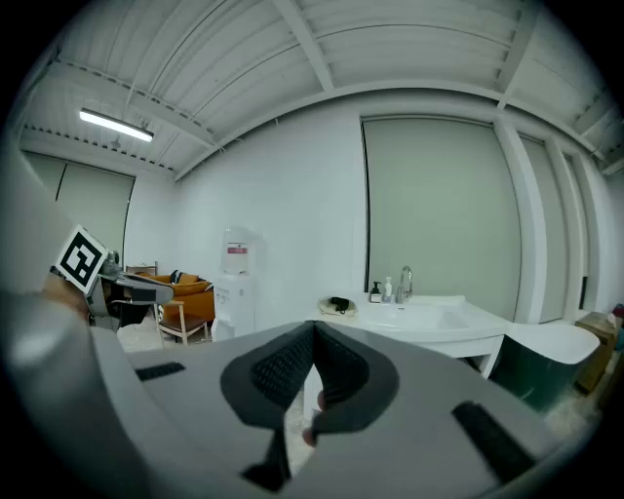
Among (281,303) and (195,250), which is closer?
(281,303)

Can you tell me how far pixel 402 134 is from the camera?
3.714ft

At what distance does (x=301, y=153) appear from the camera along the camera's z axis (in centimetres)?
138.6

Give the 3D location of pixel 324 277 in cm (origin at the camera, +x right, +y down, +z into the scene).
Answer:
(7.1, 22.9, 118.8)

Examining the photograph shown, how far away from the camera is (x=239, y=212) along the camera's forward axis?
1.70 metres

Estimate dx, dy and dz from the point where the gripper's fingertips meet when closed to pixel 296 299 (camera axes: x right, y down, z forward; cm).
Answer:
(-16.0, 39.9, 116.8)

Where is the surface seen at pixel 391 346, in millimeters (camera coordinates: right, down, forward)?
(42, 54, 68)

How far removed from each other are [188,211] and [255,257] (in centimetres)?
239.2

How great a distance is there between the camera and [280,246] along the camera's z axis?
1.39m

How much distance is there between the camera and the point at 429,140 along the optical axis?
1.03 meters

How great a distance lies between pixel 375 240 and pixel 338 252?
33.9cm

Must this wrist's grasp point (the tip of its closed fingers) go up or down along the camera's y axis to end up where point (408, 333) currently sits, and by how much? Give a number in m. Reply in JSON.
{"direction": "down", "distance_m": 0.294}

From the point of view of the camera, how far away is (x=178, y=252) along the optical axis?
2551mm

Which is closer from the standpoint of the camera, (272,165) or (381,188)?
(381,188)

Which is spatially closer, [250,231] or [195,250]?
[250,231]

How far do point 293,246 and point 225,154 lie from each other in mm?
2239

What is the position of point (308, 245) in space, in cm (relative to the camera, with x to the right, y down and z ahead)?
(-6.0, -3.6, 126.6)

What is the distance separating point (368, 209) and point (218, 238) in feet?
6.35

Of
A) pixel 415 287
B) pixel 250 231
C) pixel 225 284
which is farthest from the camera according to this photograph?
pixel 250 231

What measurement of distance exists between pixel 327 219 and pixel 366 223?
0.32 m

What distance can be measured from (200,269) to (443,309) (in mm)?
3016

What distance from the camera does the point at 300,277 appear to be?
127.3 centimetres

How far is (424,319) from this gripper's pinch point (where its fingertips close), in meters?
1.06

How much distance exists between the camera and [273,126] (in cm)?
163.4

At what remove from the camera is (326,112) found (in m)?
1.32

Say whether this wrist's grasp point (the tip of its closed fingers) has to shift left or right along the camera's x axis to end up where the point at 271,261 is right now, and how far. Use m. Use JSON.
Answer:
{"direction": "left", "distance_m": 0.429}

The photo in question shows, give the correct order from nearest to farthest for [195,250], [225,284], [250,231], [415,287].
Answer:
[415,287]
[225,284]
[250,231]
[195,250]
